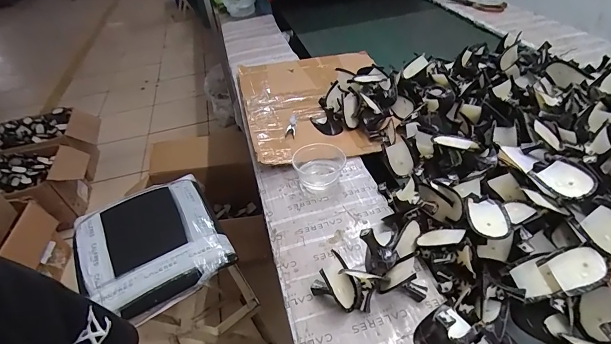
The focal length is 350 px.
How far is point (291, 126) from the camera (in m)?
0.701
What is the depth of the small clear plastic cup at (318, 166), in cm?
60.9
